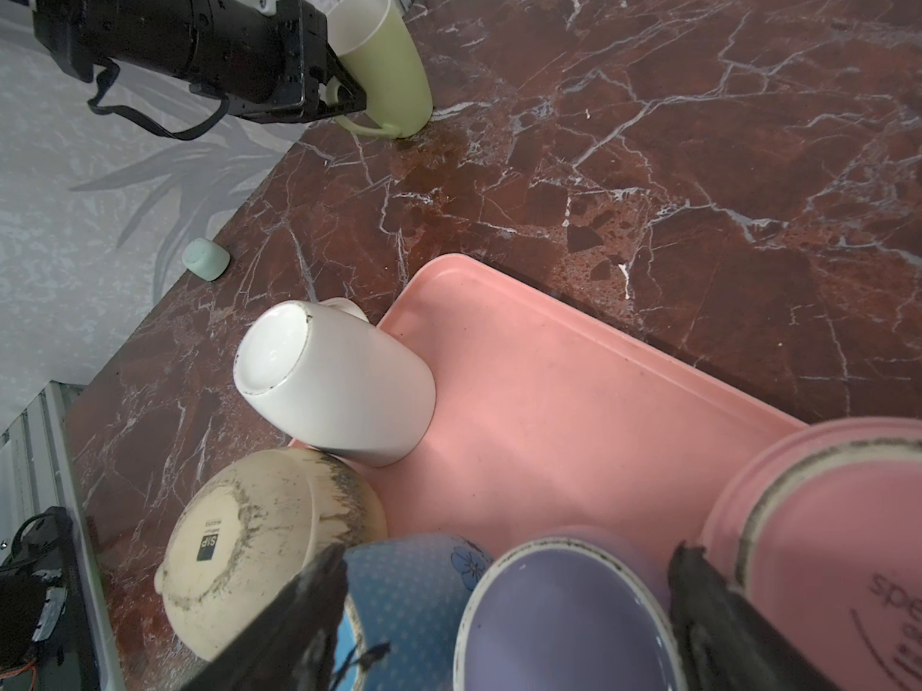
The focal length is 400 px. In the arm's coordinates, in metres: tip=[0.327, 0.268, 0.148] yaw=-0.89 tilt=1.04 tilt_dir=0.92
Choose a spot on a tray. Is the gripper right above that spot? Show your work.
Tray: at (565, 408)
Where the gripper would land: (561, 572)
Error right in the picture ≈ -0.014 m
Error up in the picture ≈ 0.084 m
Picture right, in the arm's axes = (cos(yaw), sin(yaw)) = (cos(-0.89), sin(-0.89)) = (0.629, -0.777)
Picture up, in the arm's axes = (-sin(yaw), cos(yaw)) = (0.777, 0.629)
Move = error right * picture right + error up * picture up = -0.014 * (0.629, -0.777) + 0.084 * (0.777, 0.629) = (0.056, 0.064) m
Target = tip + move = (0.327, 0.268) + (0.056, 0.064) = (0.383, 0.332) m
Distance to move = sqrt(0.056^2 + 0.064^2) = 0.085 m
Lined up (within 0.02 m)? 0.085 >= 0.02, so no
